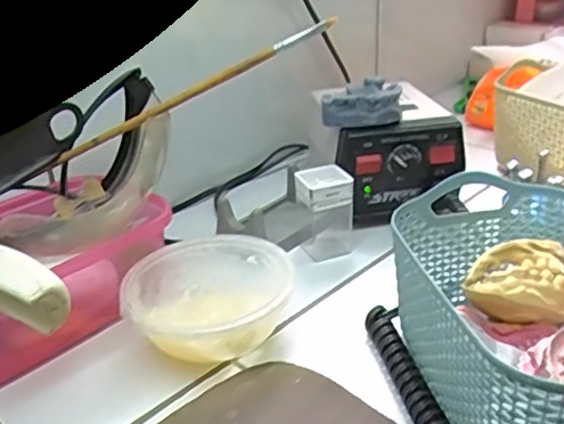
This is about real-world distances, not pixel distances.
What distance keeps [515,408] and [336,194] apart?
230mm

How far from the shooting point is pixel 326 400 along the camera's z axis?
34.3 cm

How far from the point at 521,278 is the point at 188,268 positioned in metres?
0.197

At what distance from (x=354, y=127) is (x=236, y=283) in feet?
0.548

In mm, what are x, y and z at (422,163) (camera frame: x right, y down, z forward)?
(109, -38, 499)

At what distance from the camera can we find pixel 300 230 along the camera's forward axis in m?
0.497

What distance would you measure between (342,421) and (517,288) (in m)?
0.117

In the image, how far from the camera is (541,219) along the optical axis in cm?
38.9

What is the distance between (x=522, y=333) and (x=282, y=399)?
138 millimetres

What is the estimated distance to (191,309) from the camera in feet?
1.222

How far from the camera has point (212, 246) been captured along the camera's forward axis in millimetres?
427

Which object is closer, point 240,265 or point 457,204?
point 240,265

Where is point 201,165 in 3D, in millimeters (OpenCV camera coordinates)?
(-82, -47, 650)

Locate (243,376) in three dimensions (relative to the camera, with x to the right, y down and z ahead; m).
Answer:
(-0.022, 0.094, 0.366)

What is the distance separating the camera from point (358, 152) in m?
0.488

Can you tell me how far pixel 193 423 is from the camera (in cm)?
33.8

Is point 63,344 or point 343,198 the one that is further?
point 343,198

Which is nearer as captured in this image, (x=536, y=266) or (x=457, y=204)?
(x=536, y=266)

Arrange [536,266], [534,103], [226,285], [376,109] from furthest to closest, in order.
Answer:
[534,103] > [376,109] > [226,285] > [536,266]

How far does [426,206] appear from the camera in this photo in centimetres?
37.8

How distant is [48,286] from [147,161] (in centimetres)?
14.2

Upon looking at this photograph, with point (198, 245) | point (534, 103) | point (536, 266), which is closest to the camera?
point (536, 266)

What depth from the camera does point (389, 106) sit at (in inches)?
19.25
